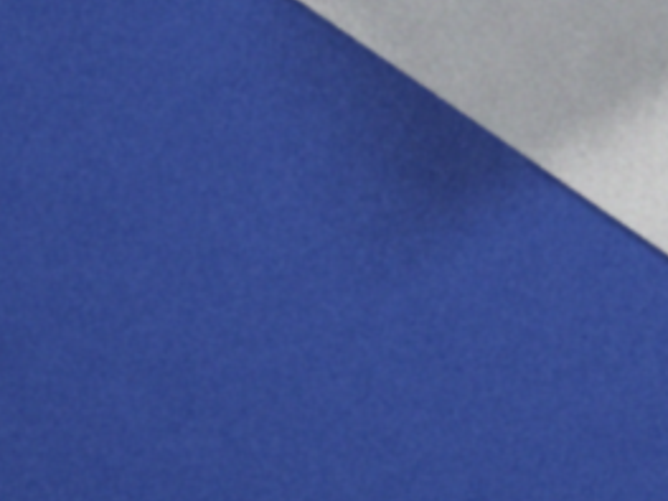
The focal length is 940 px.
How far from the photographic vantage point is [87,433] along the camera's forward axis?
0.601 feet

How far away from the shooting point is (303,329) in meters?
0.175

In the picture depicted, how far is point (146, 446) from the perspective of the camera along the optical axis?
18.2 centimetres

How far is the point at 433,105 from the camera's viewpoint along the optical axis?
0.546ft

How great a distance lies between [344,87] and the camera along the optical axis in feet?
0.552

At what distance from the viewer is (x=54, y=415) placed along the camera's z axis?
0.183 meters

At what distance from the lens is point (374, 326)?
0.568 feet

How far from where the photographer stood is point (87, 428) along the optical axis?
0.600ft

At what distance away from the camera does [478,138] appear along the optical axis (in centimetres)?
16.6
